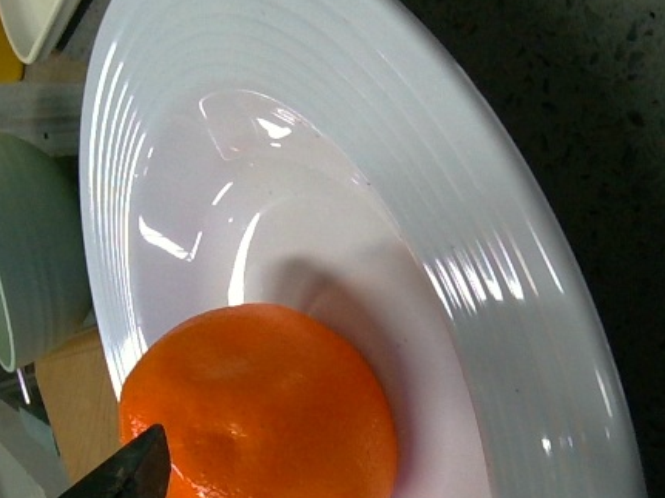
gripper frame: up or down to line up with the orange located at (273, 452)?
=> down
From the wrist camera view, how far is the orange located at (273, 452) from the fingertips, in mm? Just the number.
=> 41
